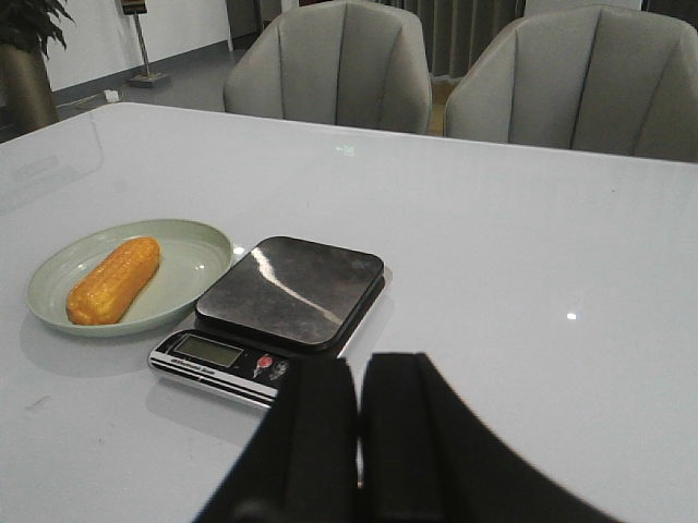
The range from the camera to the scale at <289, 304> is 46.2 cm.
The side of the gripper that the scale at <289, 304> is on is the left.
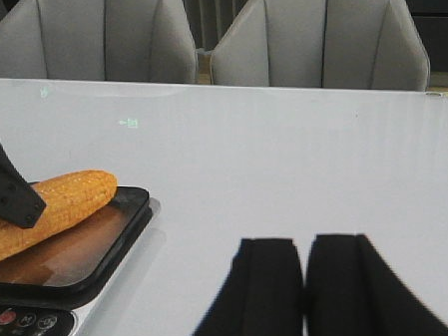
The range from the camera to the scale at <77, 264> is 36.1 cm.
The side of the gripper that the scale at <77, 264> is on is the left.
